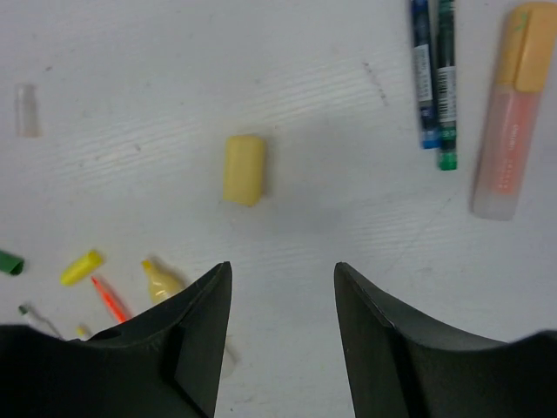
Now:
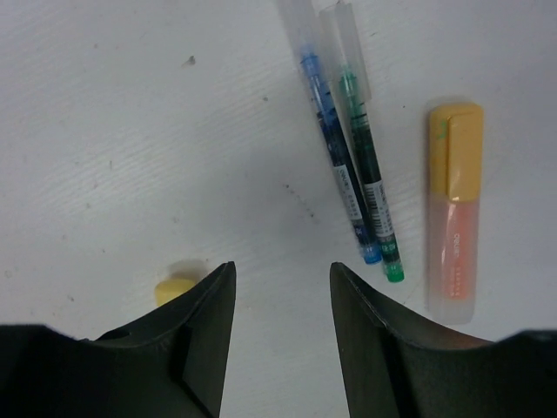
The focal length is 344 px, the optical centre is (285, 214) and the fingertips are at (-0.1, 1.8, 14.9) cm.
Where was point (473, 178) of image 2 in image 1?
[542, 68]
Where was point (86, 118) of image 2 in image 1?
out of view
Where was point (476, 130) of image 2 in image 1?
[555, 22]
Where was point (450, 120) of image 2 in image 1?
[532, 11]
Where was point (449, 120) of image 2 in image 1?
[531, 12]
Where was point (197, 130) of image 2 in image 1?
out of view
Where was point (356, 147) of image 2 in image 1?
[439, 31]
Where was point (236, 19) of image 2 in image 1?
out of view
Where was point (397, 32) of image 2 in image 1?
out of view
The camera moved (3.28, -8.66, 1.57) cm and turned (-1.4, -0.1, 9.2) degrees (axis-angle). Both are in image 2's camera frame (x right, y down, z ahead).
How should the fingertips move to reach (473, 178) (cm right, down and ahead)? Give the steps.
In image 1: (542, 68)
Lens distortion: small
Corrected for the turn = (542, 68) rotated by (1.4, 0.1, -9.2) degrees = (518, 18)
Parallax in y = 18 − 178 = -160 px
Pixels from centre = 18 − 214 = -196 px
Depth = (focal length × move down − pixels from centre × move ahead) ÷ parallax = (344 × (-8.66) − (-196) × 1.57) ÷ (-160) = (-2979.04 − (-307.72)) ÷ (-160) = -2671.32 ÷ (-160) = 16.7 cm
Right of the camera = (x − centre x) × depth ÷ focal length = (473 − 285) × 16.7 ÷ 344 = 9.1 cm
Down from the camera = (y − centre y) × depth ÷ focal length = (178 − 214) × 16.7 ÷ 344 = -1.7 cm
Offset = (right, down, depth) − fingertips = (9.1, -1.7, 16.7) − (-0.1, 1.8, 14.9) = (9.2, -3.5, 1.8) cm
If I closed now, would that point be between the fingertips? no
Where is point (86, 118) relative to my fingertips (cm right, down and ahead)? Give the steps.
In image 1: out of view, so can't triangulate
Depth by eye ≈ 17.9 cm
Right of the camera = (x − centre x) × depth ÷ focal length = (86 − 285) × 17.9 ÷ 344 = -10.4 cm
Down from the camera = (y − centre y) × depth ÷ focal length = (118 − 214) × 17.9 ÷ 344 = -5.0 cm
Offset = (right, down, depth) − fingertips = (-10.4, -5.0, 17.9) − (-0.1, 1.8, 14.9) = (-10.3, -6.8, 3.0) cm
If I closed now, would that point be between the fingertips? no
